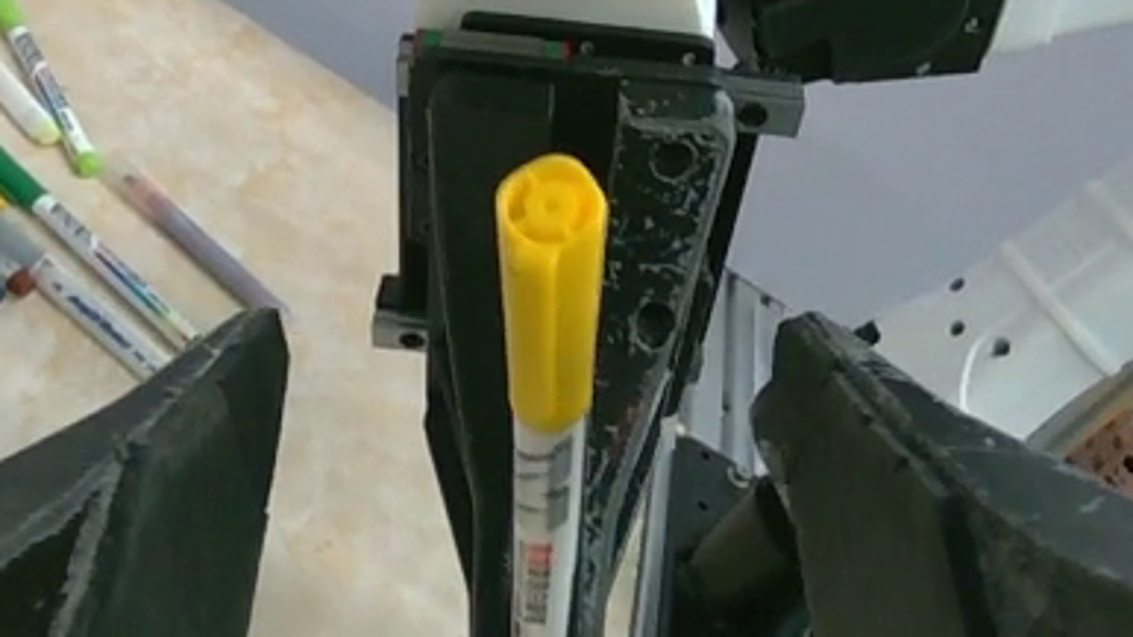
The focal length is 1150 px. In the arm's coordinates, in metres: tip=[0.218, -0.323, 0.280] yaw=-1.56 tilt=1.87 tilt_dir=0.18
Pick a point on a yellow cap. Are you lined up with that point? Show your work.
Yellow cap: at (553, 245)
Going straight down, the gripper lands at: (517, 363)
Offset right in the picture: about -0.008 m (measured in the arm's xy plane; from this camera angle, the point appears right of the landing spot)
Offset up in the picture: about -0.011 m (measured in the arm's xy plane; from this camera angle, the point appears above the landing spot)
Picture right, in the arm's axes = (cos(yaw), sin(yaw)) = (cos(-1.56), sin(-1.56)) = (0.011, -1.000)
Picture up, in the arm's axes = (-sin(yaw), cos(yaw)) = (1.000, 0.011)
Move = offset right * picture right + offset up * picture up = -0.008 * (0.011, -1.000) + (-0.011) * (1.000, 0.011) = (-0.011, 0.008) m
New position = tip + move = (0.218, -0.323) + (-0.011, 0.008) = (0.207, -0.315) m
Length of the move = sqrt((-0.011)^2 + 0.008^2) = 0.014 m
Lined up (within 0.02 m)? 0.014 < 0.02, so yes
